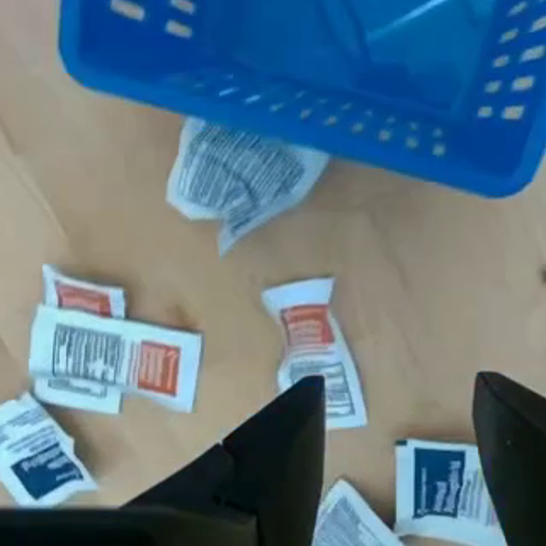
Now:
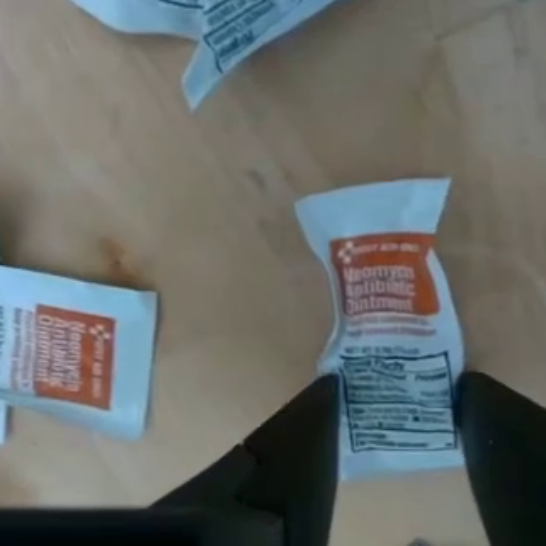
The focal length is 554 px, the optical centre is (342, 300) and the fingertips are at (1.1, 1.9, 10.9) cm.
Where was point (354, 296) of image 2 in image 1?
[294, 336]
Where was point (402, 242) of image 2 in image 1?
[313, 309]
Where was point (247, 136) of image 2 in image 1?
[247, 261]
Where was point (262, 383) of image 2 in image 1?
[252, 380]
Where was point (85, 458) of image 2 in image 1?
[159, 423]
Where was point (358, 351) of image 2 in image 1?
[297, 364]
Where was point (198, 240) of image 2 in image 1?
[222, 308]
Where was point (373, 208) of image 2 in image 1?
[298, 293]
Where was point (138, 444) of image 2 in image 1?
[188, 414]
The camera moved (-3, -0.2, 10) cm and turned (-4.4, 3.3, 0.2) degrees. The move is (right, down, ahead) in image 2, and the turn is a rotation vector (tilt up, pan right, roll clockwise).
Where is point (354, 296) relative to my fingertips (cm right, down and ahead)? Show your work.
Match in image 1: (294, 336)
Lens distortion: small
With the camera's turn undone = (294, 336) rotated by (4.4, -3.3, -0.2) degrees = (262, 294)
Parallax in x = 262 - 354 = -92 px
Pixels from centre = 262 - 342 = -80 px
Depth = (focal length * move right - pixels from centre * move ahead) / parallax = (554 * (-3) - (-80) * 10) / (-92) = (-1662 - (-800)) / (-92) = -862 / (-92) = 9.4 cm
Right of the camera = (x - centre x) * depth / focal length = (354 - 342) * 9.4 / 554 = 0.2 cm
Down from the camera = (y - centre y) * depth / focal length = (296 - 300) * 9.4 / 554 = -0.1 cm
Offset = (right, down, depth) - fingertips = (0.2, -0.1, 9.4) - (1.1, 1.9, 10.9) = (-0.9, -2.0, -1.5) cm
Between the fingers? no
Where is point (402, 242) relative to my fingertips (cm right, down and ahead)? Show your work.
Match in image 1: (313, 309)
Lens distortion: small
With the camera's turn undone = (313, 309) rotated by (4.4, -3.3, -0.2) degrees = (281, 267)
Parallax in x = 281 - 402 = -121 px
Pixels from centre = 281 - 342 = -61 px
Depth = (focal length * move right - pixels from centre * move ahead) / parallax = (554 * (-3) - (-61) * 10) / (-121) = (-1662 - (-610)) / (-121) = -1052 / (-121) = 8.7 cm
Right of the camera = (x - centre x) * depth / focal length = (402 - 342) * 8.7 / 554 = 0.9 cm
Down from the camera = (y - centre y) * depth / focal length = (242 - 300) * 8.7 / 554 = -0.9 cm
Offset = (right, down, depth) - fingertips = (0.9, -0.9, 8.7) - (1.1, 1.9, 10.9) = (-0.2, -2.8, -2.2) cm
Between the fingers? no
